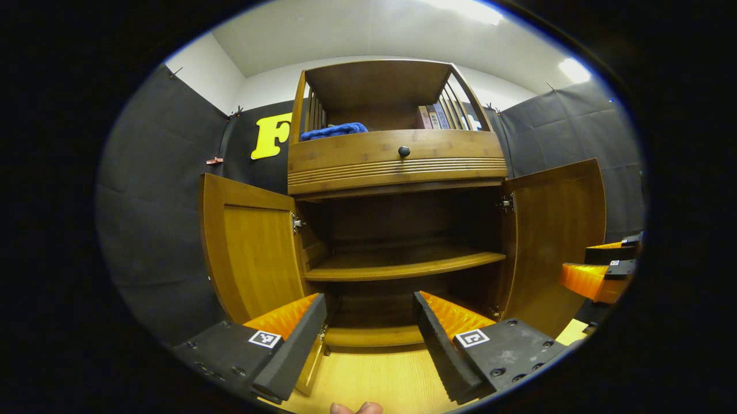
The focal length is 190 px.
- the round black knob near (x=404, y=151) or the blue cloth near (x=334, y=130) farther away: the blue cloth
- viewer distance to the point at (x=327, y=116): 32.2 inches
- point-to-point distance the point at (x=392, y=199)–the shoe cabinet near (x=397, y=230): 5.6 inches
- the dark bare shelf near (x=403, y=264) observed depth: 18.2 inches
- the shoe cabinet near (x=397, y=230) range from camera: 29.0 inches
